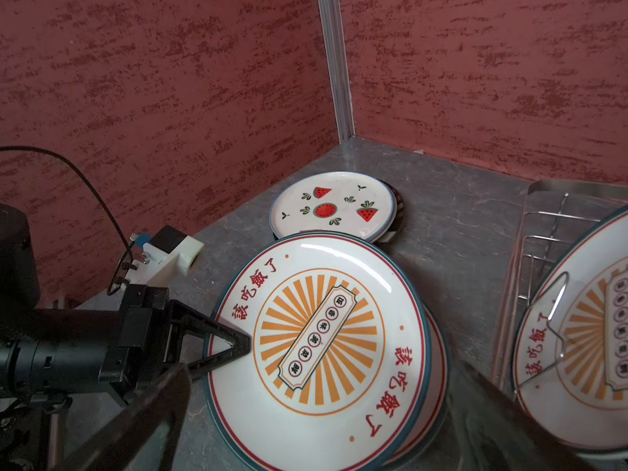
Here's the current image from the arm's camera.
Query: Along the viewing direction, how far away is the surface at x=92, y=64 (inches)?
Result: 15.8 inches
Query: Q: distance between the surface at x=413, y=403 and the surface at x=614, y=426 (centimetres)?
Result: 10.7 centimetres
